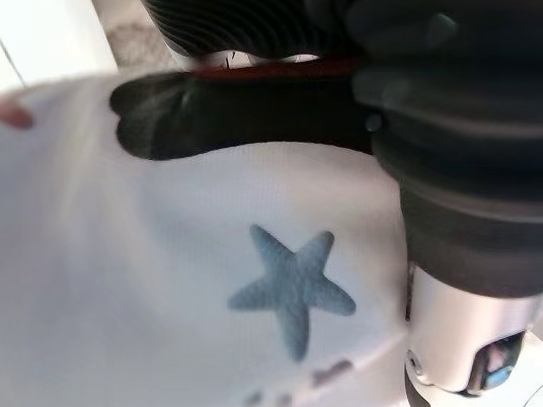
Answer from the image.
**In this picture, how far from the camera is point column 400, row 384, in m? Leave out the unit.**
0.100

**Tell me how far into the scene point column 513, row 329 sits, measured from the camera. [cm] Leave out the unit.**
7.0

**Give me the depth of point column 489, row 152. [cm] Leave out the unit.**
5.2

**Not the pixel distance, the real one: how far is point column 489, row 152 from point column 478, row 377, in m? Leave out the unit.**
0.064

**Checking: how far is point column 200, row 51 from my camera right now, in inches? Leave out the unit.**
3.6

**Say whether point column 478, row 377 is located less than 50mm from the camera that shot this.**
no

